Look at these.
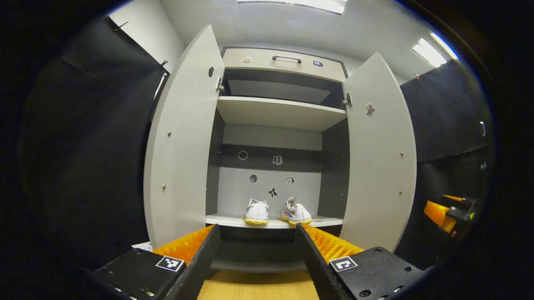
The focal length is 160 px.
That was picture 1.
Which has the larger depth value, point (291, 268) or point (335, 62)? Ranking point (291, 268) and point (335, 62) by depth, the farther comes out as point (335, 62).
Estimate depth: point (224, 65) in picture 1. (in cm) The depth of point (224, 65) in picture 1 is 49.3 centimeters.
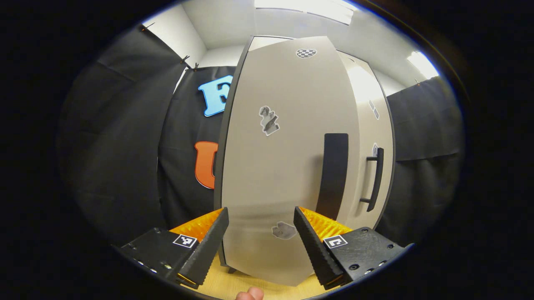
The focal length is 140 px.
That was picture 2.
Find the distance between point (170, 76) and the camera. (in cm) Point (170, 76) sits 56.9 centimeters from the camera.
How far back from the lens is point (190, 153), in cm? Looking through the camera, point (190, 153) is about 67.9 centimeters away.
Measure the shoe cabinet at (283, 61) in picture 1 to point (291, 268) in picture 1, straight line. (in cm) Measured in 3D, the distance from the shoe cabinet at (283, 61) in picture 1 to point (291, 268) in picture 1 is 86.4 centimeters.
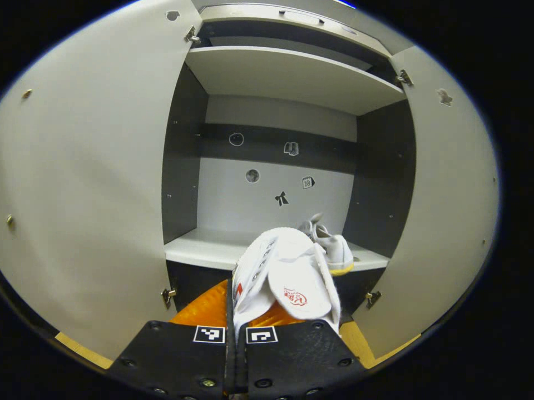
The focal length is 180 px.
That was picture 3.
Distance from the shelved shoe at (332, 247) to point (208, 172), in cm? The segment joining point (208, 172) and the shelved shoe at (332, 247) has a length of 40.5 centimeters.
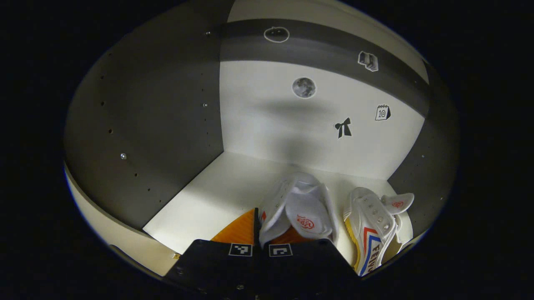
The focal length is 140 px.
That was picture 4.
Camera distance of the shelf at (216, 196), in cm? The shelf at (216, 196) lies at roughly 19.0 centimeters from the camera.
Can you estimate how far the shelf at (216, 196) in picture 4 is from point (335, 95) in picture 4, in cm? Straight-line distance, point (335, 95) in picture 4 to the shelf at (216, 196) in picture 4: 27.2 centimeters.
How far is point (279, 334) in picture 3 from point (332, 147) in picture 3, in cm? Point (279, 334) in picture 3 and point (332, 147) in picture 3 are 53.4 centimeters apart.
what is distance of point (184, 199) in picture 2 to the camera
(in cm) Point (184, 199) in picture 2 is at a depth of 61.5 centimeters.
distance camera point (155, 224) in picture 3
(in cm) In camera coordinates, point (155, 224) in picture 3 has a depth of 22.2 centimeters.
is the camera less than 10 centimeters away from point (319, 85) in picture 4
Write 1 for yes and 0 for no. 0
